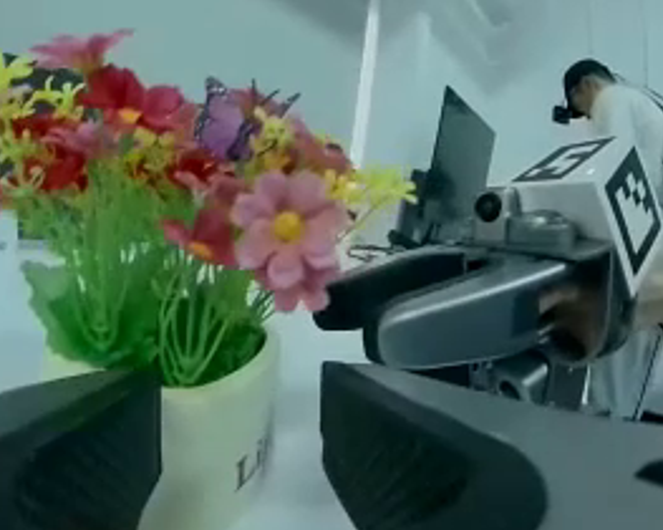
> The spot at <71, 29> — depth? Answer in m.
0.55 m.
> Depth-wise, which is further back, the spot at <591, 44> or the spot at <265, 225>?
The spot at <591, 44>.
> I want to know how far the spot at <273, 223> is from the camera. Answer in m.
0.10 m.
